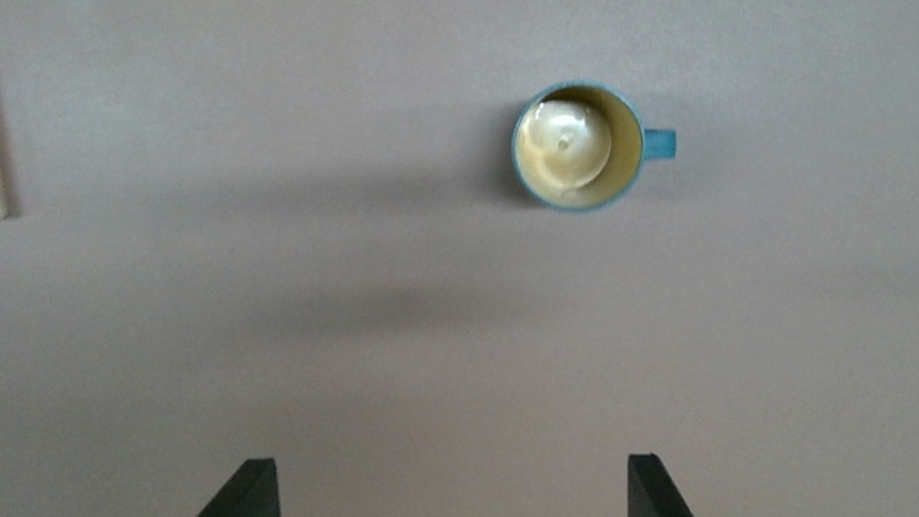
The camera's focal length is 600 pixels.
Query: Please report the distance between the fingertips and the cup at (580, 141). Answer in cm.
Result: 33.9 cm
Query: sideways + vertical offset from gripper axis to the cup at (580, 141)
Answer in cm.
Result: Right 8.0 cm, up 10.7 cm
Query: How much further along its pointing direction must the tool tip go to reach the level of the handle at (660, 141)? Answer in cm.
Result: 27.6 cm
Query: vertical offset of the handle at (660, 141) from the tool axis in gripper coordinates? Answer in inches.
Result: Up 4.1 in
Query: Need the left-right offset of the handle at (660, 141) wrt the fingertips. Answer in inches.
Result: Right 5.2 in
